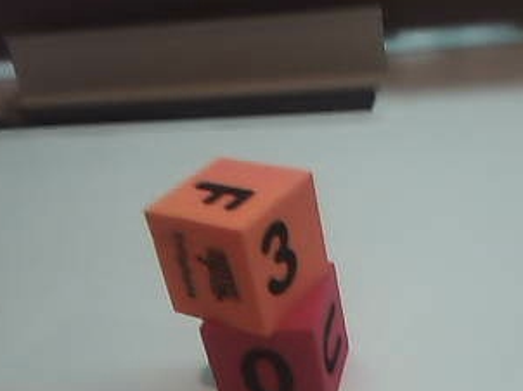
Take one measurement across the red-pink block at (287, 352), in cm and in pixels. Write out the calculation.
Physical size ≈ 6.4 cm
Endpoints: (215, 375), (346, 335)
Size in the image = √((346 - 215)² + (375 - 335)²) = 137 px
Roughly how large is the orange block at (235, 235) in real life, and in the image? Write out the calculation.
Physical size ≈ 7.7 cm
Endpoints: (222, 160), (254, 332)
Size in the image = √((254 - 222)² + (332 - 160)²) = 175 px
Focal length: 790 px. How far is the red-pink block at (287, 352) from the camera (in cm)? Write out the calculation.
Distance from the camera = focal length · physical size / size in the image = 790 · 6.4 / 137 = 36.9 cm
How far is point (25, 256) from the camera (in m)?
0.513
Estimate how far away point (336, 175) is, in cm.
54.8
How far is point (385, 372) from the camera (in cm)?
37.1
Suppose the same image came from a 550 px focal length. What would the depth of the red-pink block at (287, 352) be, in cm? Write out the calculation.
Distance from the camera = focal length · physical size / size in the image = 550 · 6.4 / 137 = 25.7 cm
